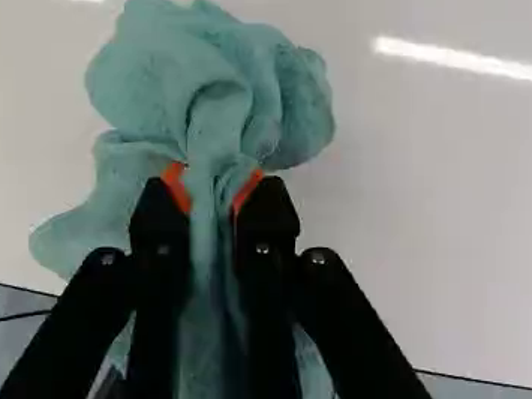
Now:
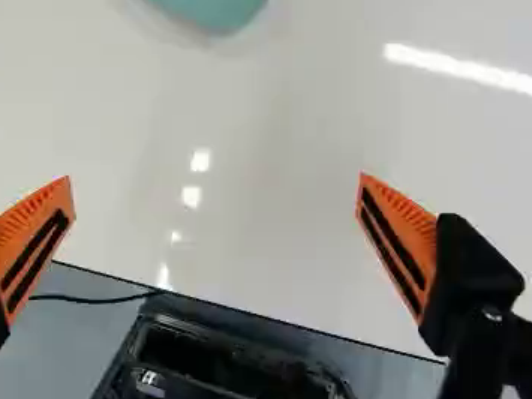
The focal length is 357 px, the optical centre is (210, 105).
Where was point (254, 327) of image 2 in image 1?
hidden
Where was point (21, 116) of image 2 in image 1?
out of view
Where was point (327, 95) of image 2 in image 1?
hidden
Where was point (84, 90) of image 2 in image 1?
[47, 115]
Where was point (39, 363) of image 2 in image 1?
hidden
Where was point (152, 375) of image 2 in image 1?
hidden
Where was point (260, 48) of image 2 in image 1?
hidden
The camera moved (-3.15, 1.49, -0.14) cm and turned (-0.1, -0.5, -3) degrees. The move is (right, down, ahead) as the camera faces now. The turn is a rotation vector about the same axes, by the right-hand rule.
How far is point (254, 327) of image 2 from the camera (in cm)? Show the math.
Match in image 1: hidden, so can't triangulate
Depth by eye ≈ 96.2 cm
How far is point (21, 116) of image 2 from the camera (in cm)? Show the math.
Match in image 1: out of view, so can't triangulate
Depth by eye ≈ 33.4 cm
